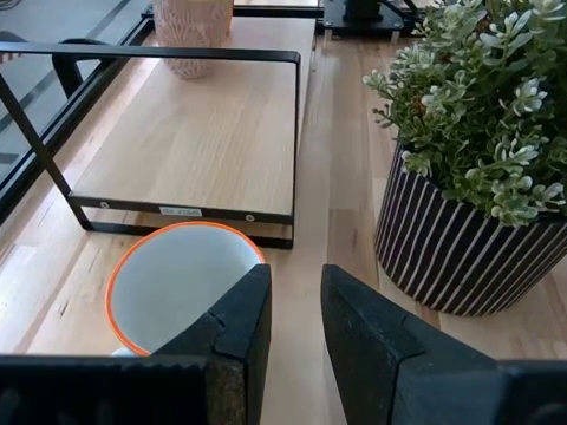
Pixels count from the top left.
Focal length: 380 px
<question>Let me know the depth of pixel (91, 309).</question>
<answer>305 millimeters</answer>
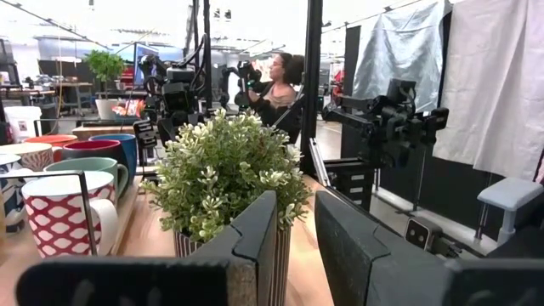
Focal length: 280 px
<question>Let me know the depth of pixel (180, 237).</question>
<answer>270 millimeters</answer>
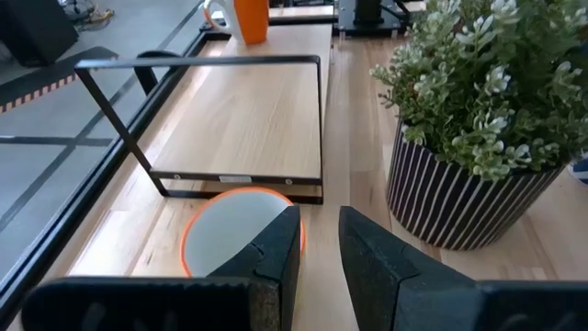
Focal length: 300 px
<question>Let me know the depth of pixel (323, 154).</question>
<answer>407 millimeters</answer>
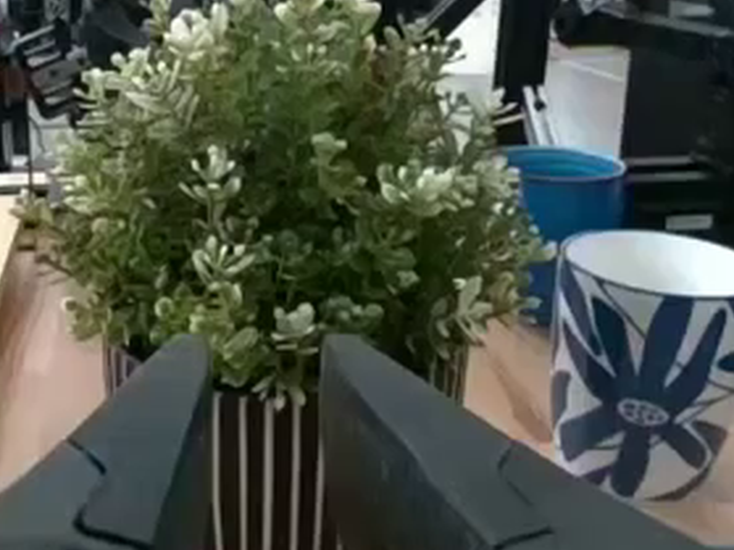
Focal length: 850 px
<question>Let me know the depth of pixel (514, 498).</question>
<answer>69 millimeters</answer>
